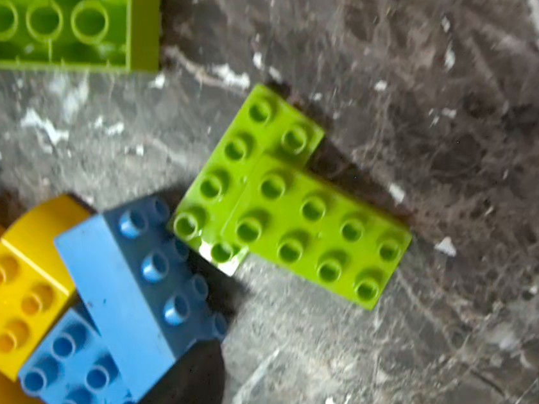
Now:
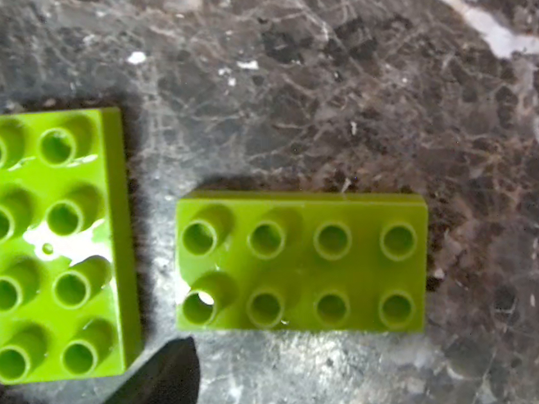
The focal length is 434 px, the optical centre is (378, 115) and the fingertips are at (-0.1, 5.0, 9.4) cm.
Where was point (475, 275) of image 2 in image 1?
out of view
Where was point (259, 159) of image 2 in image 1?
[438, 175]
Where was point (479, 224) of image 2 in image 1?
out of view
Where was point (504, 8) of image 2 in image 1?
out of view
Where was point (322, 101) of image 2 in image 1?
[489, 151]
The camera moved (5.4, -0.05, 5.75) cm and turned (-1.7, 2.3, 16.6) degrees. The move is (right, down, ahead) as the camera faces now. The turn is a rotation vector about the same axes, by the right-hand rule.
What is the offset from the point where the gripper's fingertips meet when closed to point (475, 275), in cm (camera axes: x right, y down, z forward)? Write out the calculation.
In image 1: out of view, so can't triangulate
Estimated depth ≈ 12.2 cm
Right of the camera ≈ 2.7 cm
Down from the camera ≈ 4.2 cm
From the fingertips = (right, down, depth) - fingertips = (2.7, 4.2, 12.2) - (-0.1, 5.0, 9.4) = (2.8, -0.8, 2.8) cm
Between the fingers? no
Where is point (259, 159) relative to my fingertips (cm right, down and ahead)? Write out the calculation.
In image 1: (438, 175)
Lens distortion: small
Corrected for the turn = (438, 175) rotated by (1.7, -2.3, -16.6) degrees = (433, 145)
Shift in x = 433 - 259 = 174 px
Pixels from centre = 433 - 378 = 55 px
Depth = (focal length * move right - pixels from centre * move ahead) / shift = (434 * 5.4 - 55 * 5.75) / 174 = (2343.6 - 316.25) / 174 = 2027.35 / 174 = 11.7 cm
Right of the camera = (x - centre x) * depth / focal length = (259 - 378) * 11.7 / 434 = -3.2 cm
Down from the camera = (y - centre y) * depth / focal length = (159 - 115) * 11.7 / 434 = 1.2 cm
From the fingertips = (right, down, depth) - fingertips = (-3.2, 1.2, 11.7) - (-0.1, 5.0, 9.4) = (-3.1, -3.8, 2.3) cm
Between the fingers? no
